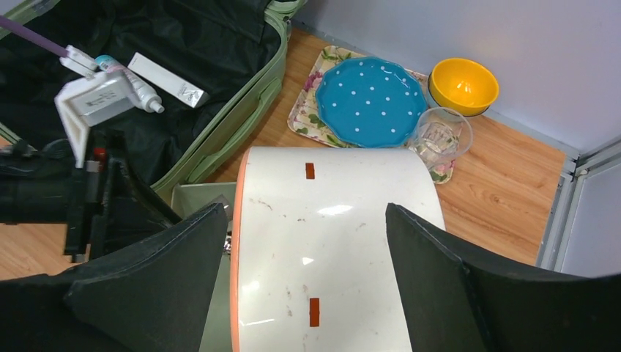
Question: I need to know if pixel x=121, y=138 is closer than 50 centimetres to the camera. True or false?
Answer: True

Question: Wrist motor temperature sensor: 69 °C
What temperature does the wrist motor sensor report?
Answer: 69 °C

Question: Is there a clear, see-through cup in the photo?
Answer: Yes, there is.

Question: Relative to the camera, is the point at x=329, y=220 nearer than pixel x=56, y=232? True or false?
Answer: True

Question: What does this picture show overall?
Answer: A robot gripper's view of a wooden surface with some tableware, an open fabric bag holding small items, and a large white curved object with a few reddish marks in front.

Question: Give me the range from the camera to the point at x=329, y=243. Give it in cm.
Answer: ~24.2 centimetres

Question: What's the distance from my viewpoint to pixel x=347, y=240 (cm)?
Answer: ~24.3 centimetres

